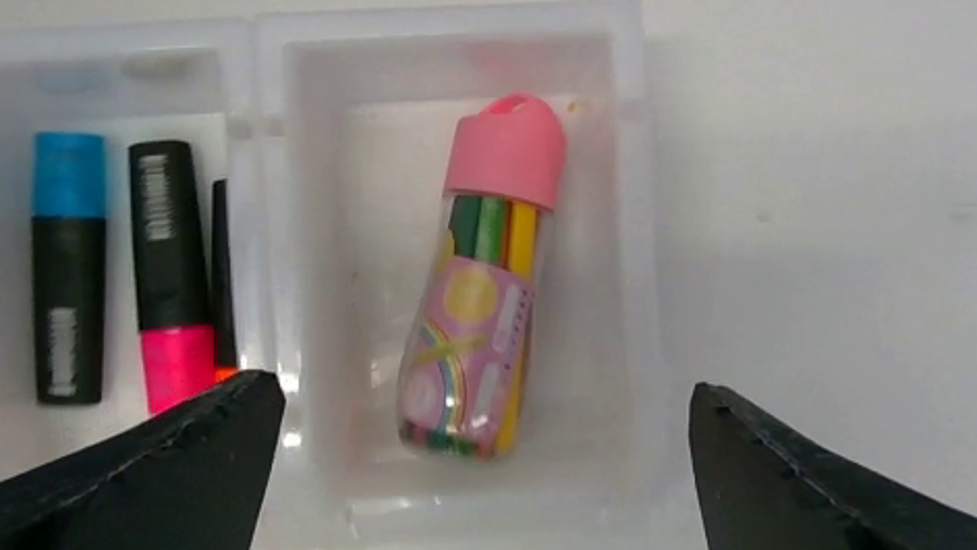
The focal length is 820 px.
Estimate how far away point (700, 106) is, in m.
0.33
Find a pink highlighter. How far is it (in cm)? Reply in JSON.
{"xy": [169, 270], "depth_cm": 30.7}
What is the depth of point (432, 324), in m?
0.29
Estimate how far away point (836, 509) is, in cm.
8.6
